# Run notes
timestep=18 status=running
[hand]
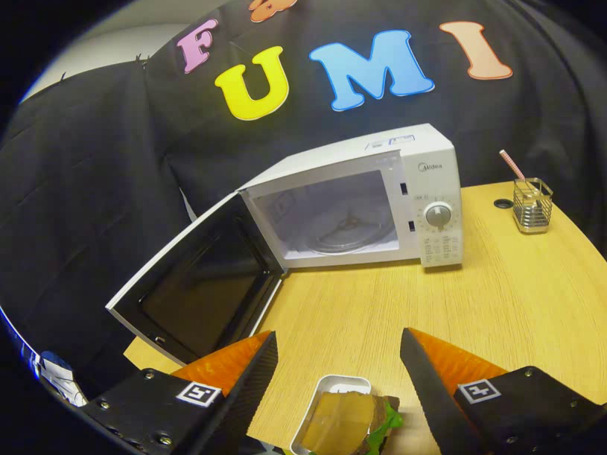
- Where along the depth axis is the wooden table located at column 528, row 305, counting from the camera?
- 22.1 centimeters
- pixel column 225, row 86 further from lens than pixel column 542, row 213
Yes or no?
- Yes
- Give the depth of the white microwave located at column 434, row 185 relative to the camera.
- 29.5 centimeters
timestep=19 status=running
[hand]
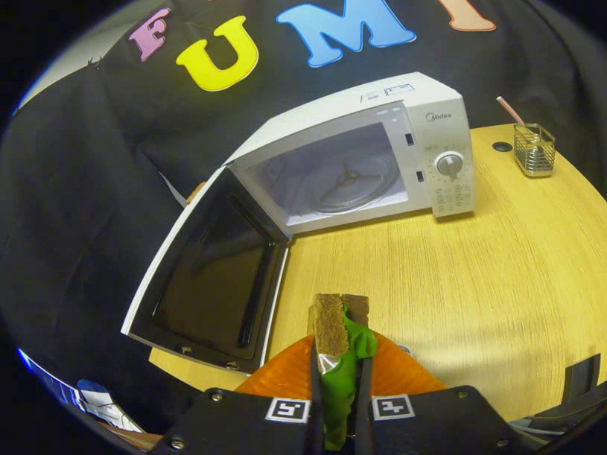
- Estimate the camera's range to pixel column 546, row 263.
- 21.5 centimeters
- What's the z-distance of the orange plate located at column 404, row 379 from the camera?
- 7.6 centimeters
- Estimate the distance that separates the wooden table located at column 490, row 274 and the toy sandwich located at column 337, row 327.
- 28.7 centimeters
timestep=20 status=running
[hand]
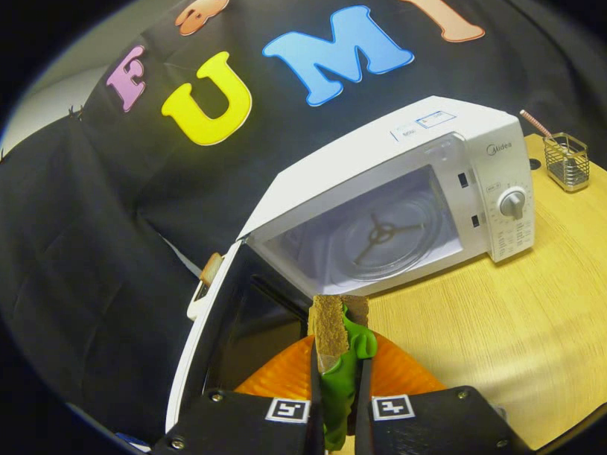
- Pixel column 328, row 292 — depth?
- 40.5 centimeters
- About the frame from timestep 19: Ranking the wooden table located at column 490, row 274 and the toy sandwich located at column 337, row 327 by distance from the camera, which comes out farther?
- The wooden table
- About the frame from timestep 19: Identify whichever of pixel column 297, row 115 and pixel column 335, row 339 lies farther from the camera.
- Pixel column 297, row 115
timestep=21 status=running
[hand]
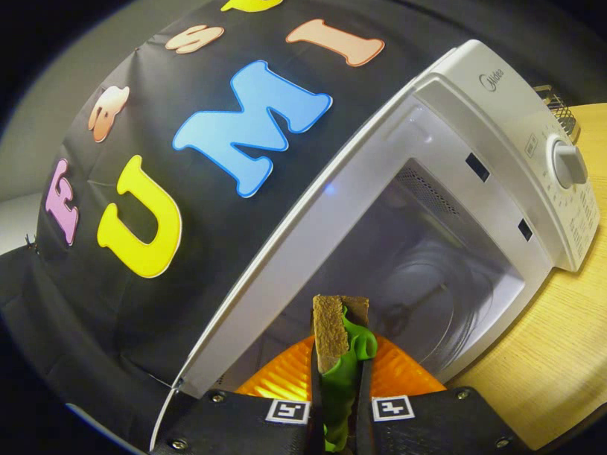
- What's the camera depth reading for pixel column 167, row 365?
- 62.8 centimeters
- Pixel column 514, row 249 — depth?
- 13.7 centimeters
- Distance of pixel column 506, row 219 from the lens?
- 13.1 centimeters
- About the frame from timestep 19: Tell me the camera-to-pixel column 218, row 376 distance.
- 36.2 centimeters
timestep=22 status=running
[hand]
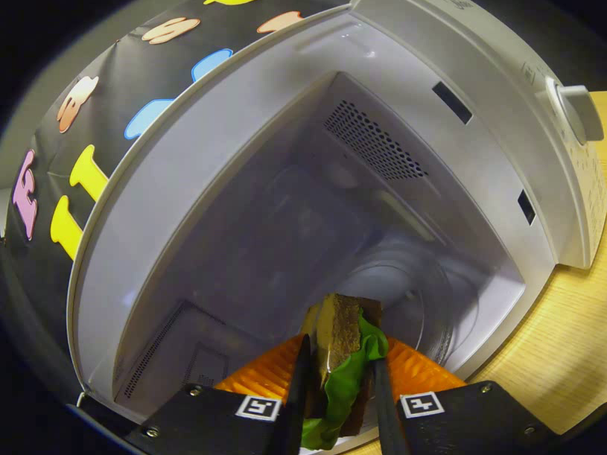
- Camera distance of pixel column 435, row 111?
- 7.3 centimeters
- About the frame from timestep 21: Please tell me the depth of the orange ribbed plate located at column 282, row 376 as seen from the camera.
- 8.6 centimeters
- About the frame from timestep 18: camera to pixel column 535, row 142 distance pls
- 43.6 centimeters
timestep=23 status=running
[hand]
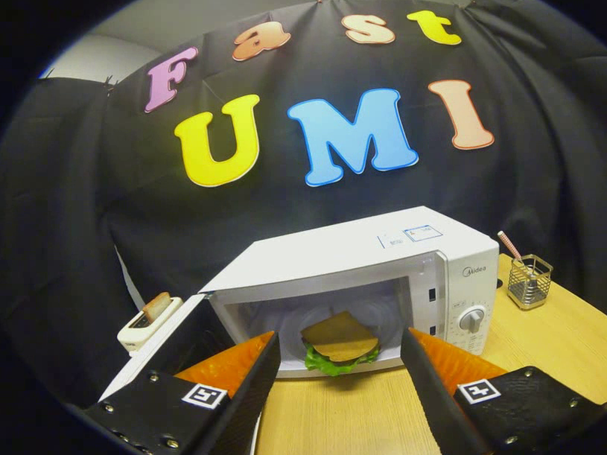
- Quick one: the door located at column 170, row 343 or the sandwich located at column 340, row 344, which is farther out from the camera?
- The sandwich
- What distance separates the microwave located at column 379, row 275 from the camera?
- 26.5 centimeters
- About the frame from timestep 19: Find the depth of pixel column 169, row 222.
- 101.6 centimeters
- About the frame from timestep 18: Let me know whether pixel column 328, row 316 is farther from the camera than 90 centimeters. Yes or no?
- No
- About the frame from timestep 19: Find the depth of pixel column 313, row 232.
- 52.0 centimeters
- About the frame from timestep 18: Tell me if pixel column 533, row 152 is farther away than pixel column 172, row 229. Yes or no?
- No
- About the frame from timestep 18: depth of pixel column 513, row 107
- 42.3 centimeters
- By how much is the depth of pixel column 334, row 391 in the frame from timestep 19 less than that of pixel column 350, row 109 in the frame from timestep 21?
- 42.6 centimeters
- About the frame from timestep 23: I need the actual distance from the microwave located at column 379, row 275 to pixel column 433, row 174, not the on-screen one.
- 51.0 centimeters
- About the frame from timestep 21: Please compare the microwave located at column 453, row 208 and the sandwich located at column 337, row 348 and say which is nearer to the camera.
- The sandwich
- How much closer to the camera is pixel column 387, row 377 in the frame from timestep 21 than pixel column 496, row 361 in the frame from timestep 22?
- 2.4 centimeters
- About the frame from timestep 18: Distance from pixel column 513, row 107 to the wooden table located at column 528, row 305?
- 65.5 centimeters
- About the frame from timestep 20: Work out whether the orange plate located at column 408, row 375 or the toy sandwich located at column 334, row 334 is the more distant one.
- The toy sandwich
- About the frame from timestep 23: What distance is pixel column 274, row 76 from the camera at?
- 64.8 centimeters
